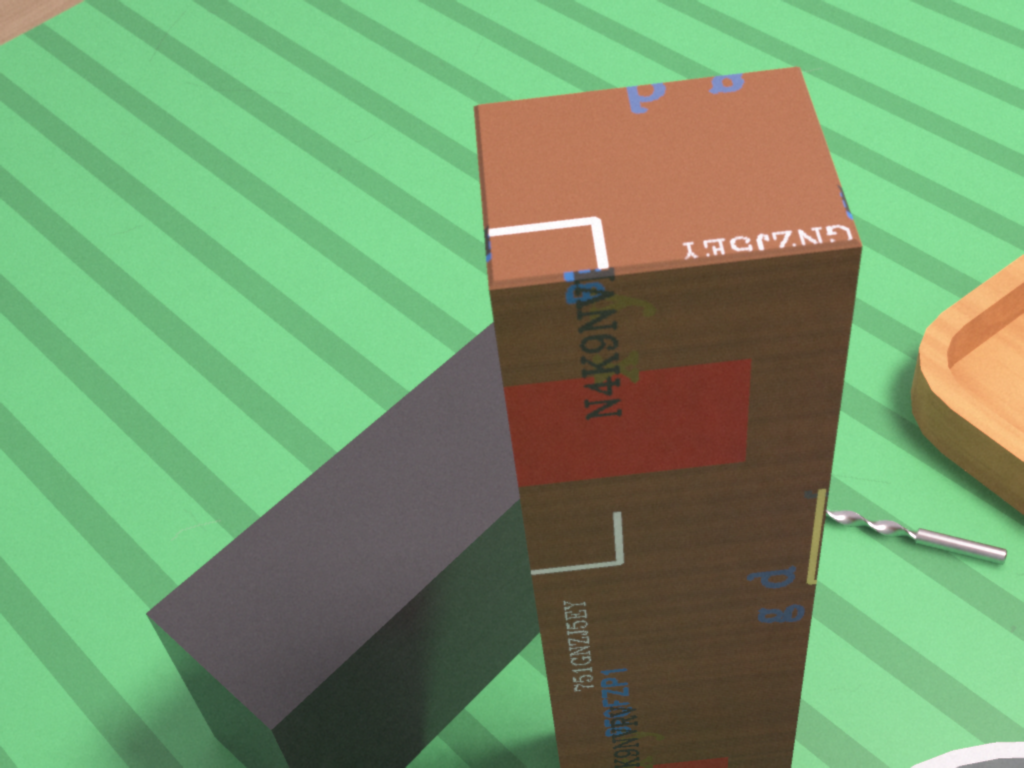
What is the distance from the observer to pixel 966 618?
1.200 ft

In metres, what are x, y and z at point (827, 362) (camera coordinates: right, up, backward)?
(0.045, 0.003, -0.194)

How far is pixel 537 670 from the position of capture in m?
0.368

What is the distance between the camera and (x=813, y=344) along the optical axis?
0.626 ft

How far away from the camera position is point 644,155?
0.630 ft

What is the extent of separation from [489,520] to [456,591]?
0.75 inches

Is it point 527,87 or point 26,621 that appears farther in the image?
point 527,87

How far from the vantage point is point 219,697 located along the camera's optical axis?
0.316 m

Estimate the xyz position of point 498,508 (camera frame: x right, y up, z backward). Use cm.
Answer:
(-0.3, -3.0, -32.7)

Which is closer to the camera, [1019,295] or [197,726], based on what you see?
[197,726]

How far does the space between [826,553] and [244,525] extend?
0.170 metres

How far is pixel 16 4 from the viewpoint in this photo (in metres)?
2.367

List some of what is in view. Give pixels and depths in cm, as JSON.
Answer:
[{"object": "block", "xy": [367, 588], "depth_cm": 31.6}]

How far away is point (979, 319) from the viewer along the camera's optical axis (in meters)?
0.412

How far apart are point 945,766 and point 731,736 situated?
0.046 m

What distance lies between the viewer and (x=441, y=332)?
17.84 inches
